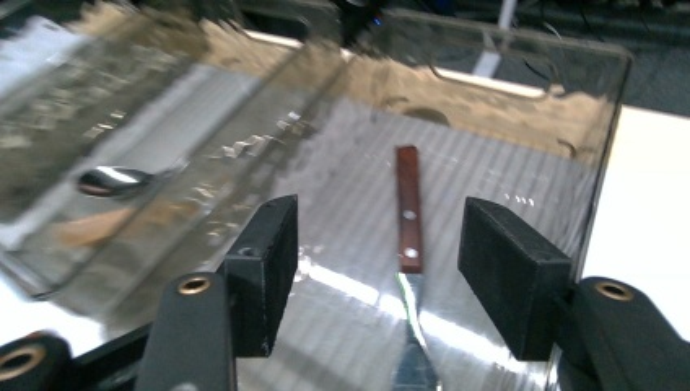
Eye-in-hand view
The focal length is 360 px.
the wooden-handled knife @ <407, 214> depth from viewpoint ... 0.229 metres
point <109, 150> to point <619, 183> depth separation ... 0.086 metres
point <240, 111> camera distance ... 0.215 metres
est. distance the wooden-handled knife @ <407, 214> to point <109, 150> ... 0.272 metres
